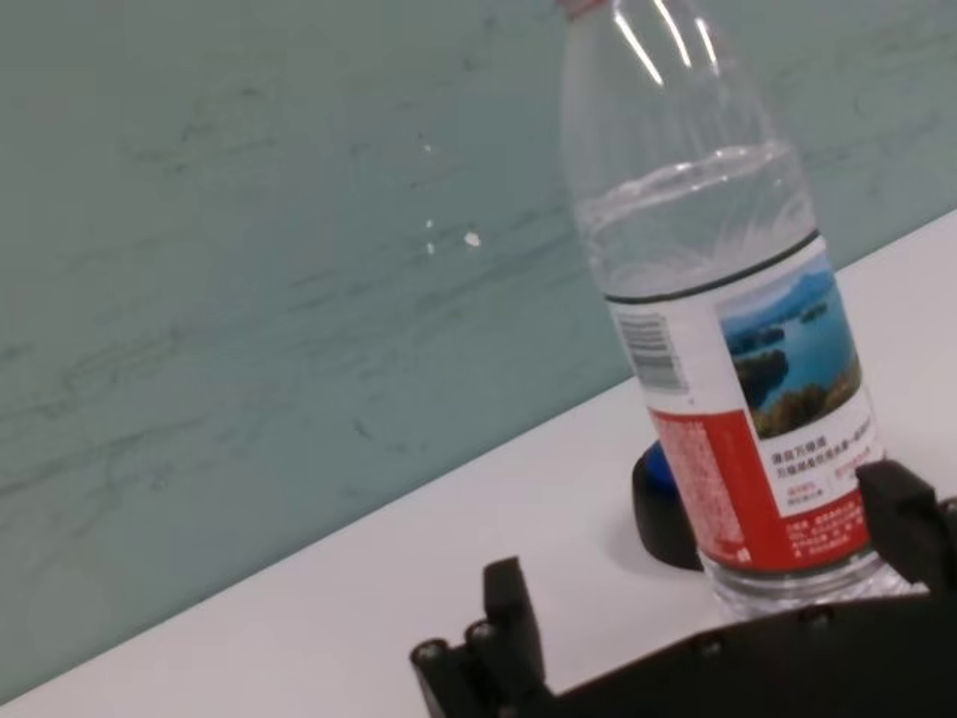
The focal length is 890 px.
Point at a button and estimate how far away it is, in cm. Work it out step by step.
Pixel: (661, 507)
Endpoints: (640, 459), (676, 567)
Apparent size = √((676 − 640)² + (567 − 459)²) = 114 px
Actual size ≈ 4.6 cm
Distance = focal length × actual size / apparent size = 890 × 4.6 / 114 = 35.9 cm
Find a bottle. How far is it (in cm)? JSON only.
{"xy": [734, 343], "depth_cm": 24.1}
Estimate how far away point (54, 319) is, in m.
0.45
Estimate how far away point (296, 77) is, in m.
0.48
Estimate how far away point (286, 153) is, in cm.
48.4
